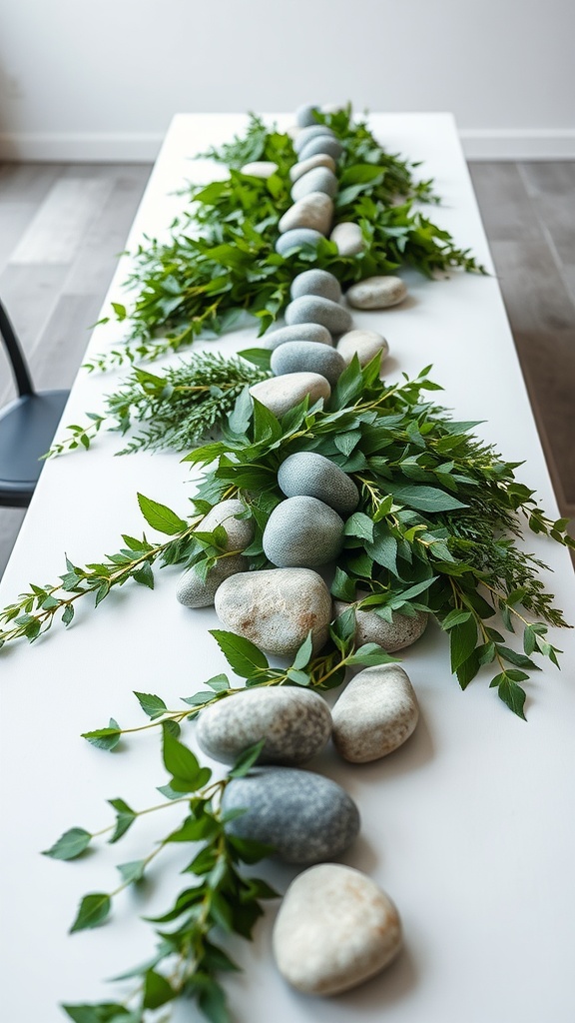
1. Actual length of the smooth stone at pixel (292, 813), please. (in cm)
About 13 centimetres.
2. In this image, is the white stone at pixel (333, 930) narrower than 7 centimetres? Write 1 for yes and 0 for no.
0
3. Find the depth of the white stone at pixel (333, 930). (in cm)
About 127 centimetres.
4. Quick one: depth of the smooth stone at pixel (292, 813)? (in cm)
About 135 centimetres.
